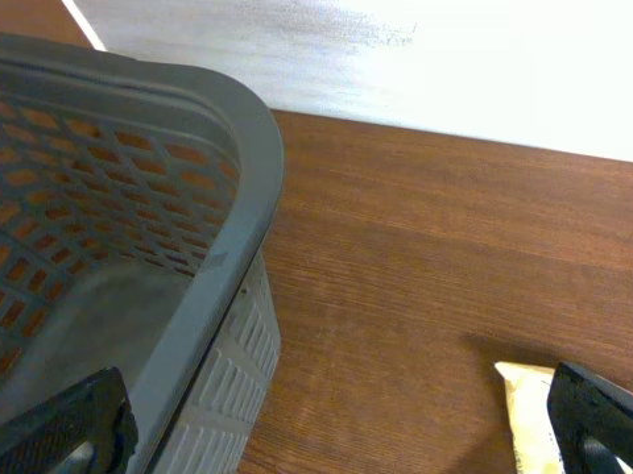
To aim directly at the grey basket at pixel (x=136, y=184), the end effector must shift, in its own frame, down.
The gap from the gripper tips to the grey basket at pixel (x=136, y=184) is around 25.7 cm.
